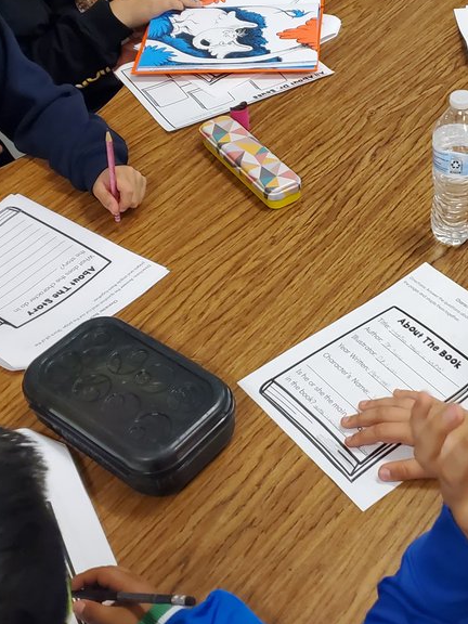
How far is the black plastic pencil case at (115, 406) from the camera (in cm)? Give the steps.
Edge pixels: (50, 347), (214, 459)
Actual span ≈ 19.4 cm
Span in pixels = √((214 - 50)² + (459 - 347)²) = 199 px
Focal length ≈ 860 px
Depth = focal length × actual span / span in pixels = 860 × 19.4 / 199 = 83.8 cm
